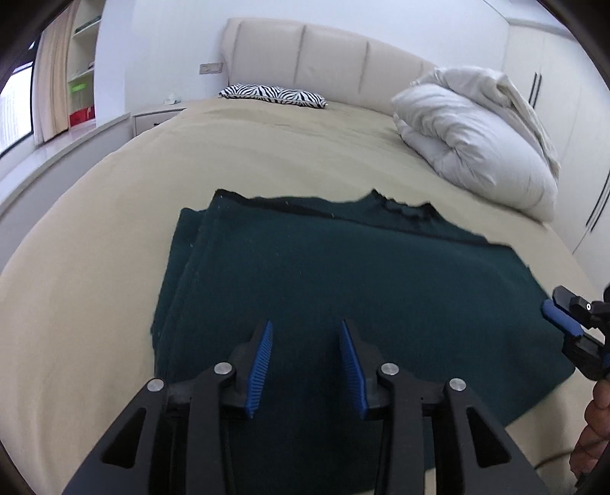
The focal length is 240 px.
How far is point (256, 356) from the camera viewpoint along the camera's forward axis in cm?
8.3

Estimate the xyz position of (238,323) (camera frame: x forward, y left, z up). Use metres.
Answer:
(0.127, 0.038, -0.035)

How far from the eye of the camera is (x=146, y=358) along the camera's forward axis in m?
0.114

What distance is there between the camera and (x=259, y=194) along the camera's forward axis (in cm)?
27.5

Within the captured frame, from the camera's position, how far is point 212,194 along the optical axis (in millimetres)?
260

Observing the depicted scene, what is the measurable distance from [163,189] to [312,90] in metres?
1.559

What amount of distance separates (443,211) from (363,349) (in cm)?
36.1

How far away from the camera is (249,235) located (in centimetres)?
18.2

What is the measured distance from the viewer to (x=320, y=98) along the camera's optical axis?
1.073 meters

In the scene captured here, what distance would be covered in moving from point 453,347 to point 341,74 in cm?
177.5

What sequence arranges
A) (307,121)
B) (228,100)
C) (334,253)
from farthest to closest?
1. (228,100)
2. (307,121)
3. (334,253)

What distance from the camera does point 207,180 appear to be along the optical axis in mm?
284

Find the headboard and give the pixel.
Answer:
(328, 61)

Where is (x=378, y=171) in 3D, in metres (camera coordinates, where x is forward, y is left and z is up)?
(0.414, -0.142, 0.176)

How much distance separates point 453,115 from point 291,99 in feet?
2.956

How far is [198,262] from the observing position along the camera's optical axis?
154 millimetres

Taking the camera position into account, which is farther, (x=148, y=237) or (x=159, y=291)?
(x=148, y=237)

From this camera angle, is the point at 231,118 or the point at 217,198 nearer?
the point at 217,198

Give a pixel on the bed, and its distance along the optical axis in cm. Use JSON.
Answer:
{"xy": [114, 213], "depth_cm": 20.6}
